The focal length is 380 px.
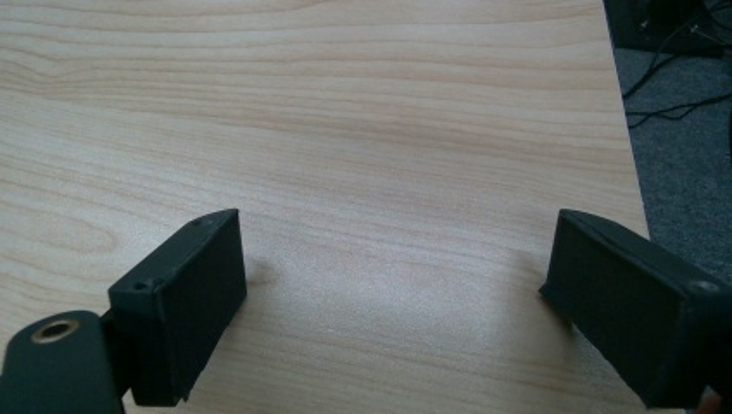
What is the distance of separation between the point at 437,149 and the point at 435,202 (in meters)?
0.020

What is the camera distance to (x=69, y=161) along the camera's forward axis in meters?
0.123

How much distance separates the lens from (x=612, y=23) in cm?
124.1

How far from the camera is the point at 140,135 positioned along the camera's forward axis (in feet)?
0.418

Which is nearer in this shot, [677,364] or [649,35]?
[677,364]

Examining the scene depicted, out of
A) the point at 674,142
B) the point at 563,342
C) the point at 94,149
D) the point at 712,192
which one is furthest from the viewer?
the point at 674,142

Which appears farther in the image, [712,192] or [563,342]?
[712,192]

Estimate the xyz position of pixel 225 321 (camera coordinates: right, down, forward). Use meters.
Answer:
(-0.030, 0.025, 0.080)

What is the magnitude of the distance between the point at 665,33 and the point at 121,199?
161.6 centimetres

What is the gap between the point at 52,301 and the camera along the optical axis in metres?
0.101

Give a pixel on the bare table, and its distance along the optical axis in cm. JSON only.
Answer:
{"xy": [363, 130], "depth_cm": 12.8}

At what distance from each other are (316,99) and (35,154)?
9.5cm

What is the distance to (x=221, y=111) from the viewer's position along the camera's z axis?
5.21 inches

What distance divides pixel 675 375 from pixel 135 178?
142mm

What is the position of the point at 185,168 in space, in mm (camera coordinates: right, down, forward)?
(-58, -12, 121)

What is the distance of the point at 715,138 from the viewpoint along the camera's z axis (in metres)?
1.049

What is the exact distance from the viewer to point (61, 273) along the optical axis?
10.5 cm

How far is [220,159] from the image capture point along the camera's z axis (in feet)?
0.403
